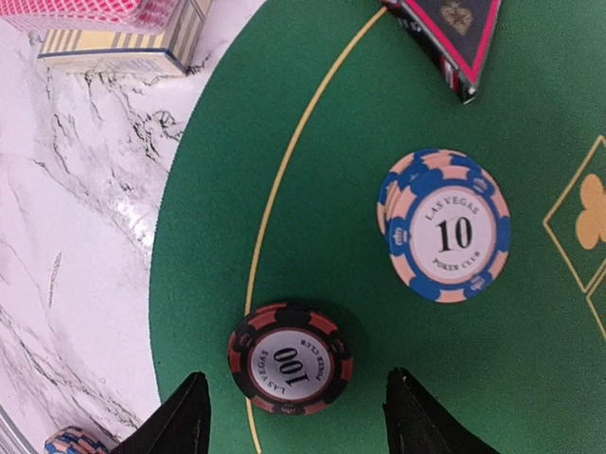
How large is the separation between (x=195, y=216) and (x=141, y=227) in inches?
0.90

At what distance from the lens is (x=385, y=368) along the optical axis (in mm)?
106

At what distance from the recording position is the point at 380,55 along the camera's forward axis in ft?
0.33

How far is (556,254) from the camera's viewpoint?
100mm

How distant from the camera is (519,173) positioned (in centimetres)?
9.9

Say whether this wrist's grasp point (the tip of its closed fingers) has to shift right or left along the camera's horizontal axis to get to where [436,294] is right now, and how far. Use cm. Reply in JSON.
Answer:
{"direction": "right", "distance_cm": 3.9}

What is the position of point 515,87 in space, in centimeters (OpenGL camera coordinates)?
(8.4, 5.2, -9.7)

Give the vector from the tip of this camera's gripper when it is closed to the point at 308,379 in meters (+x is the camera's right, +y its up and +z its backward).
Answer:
(0.003, 0.002, -0.004)

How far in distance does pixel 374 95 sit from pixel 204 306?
93 millimetres

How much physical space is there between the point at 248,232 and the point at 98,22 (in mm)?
87

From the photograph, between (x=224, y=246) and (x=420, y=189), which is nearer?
(x=420, y=189)

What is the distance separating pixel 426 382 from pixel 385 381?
1.6 centimetres

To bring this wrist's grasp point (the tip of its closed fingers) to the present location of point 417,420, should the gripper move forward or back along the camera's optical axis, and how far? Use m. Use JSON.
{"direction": "back", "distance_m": 0.026}

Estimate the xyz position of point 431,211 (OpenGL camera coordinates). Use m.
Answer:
(0.038, 0.004, -0.085)

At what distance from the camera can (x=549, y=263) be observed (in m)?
0.10

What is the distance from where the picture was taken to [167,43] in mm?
87

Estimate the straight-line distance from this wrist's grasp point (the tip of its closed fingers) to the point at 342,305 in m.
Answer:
0.03

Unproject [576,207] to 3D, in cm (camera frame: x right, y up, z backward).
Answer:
(11.4, 0.7, -9.8)

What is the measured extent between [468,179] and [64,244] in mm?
151

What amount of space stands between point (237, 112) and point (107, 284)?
0.08 m

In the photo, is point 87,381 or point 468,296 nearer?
point 468,296

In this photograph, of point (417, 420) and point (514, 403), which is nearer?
point (417, 420)

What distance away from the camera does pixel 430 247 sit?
0.09m

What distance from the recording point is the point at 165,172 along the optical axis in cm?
10.9

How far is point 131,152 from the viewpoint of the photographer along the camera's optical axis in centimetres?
10.9
